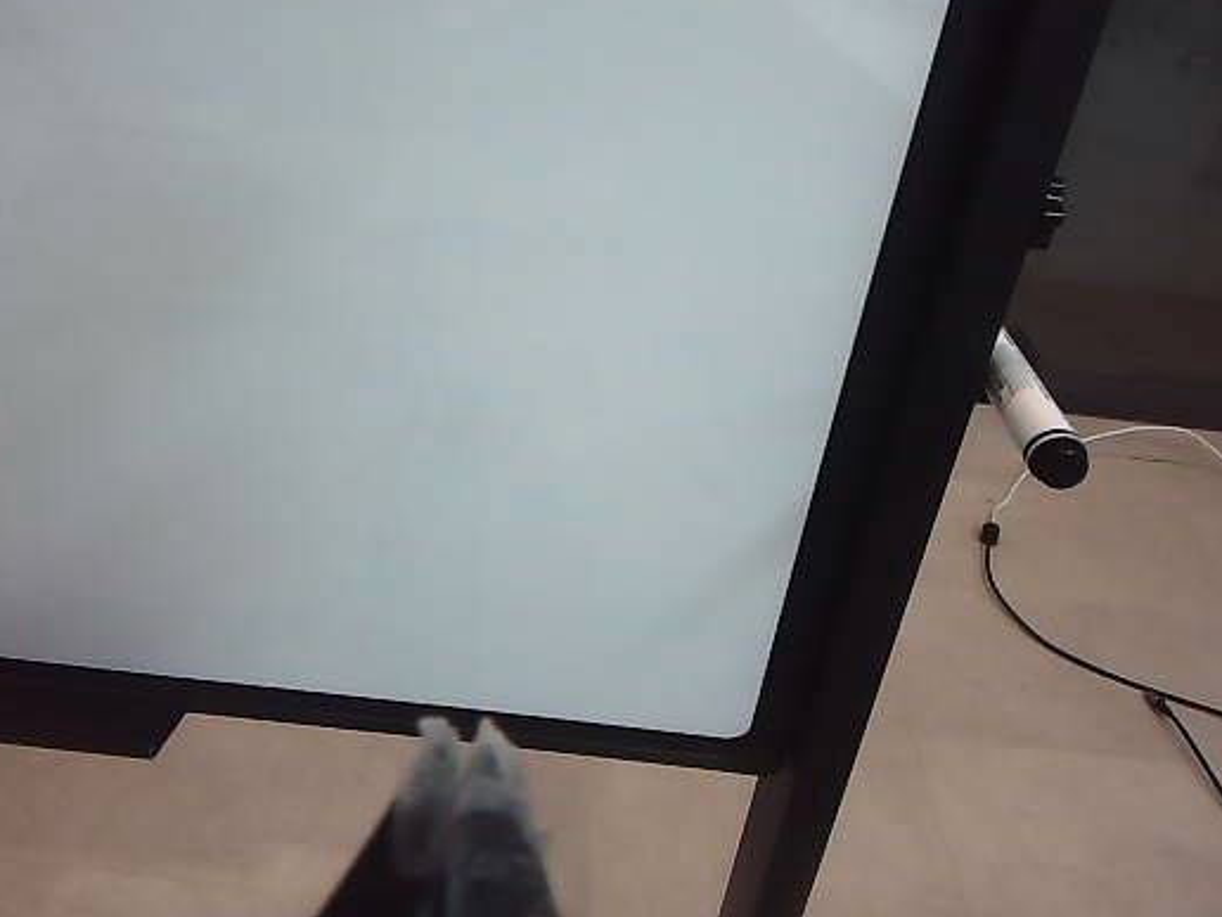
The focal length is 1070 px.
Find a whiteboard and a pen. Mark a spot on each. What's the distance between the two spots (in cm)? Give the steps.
Whiteboard: at (337, 209), depth ≈ 32.9 cm
Pen: at (1028, 415), depth ≈ 30.8 cm
Gap across the image ≈ 21.1 cm
Depth gap = 32.9 - 30.8 = 2.1 cm
Straight-line distance = sqrt(gap across the image^2 + depth gap^2) = sqrt(21.1^2 + 2.1^2) = 21.2 cm
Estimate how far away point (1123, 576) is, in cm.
182.7
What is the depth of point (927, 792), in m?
1.34
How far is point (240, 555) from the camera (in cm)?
39.0
